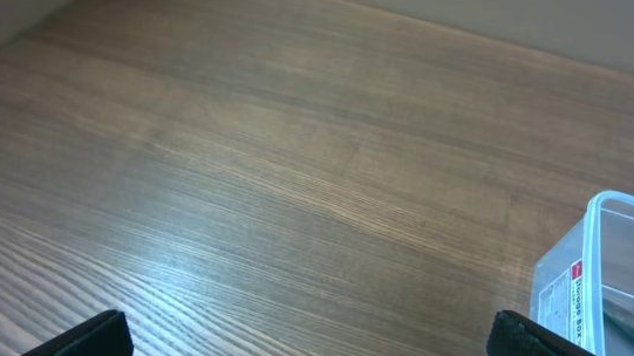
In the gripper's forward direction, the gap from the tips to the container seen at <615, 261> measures 19.0 centimeters.
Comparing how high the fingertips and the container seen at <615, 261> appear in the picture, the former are lower.
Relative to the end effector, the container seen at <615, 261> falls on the right.
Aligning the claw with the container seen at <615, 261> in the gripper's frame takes 25.5 centimeters to the right and 11.8 centimeters down.
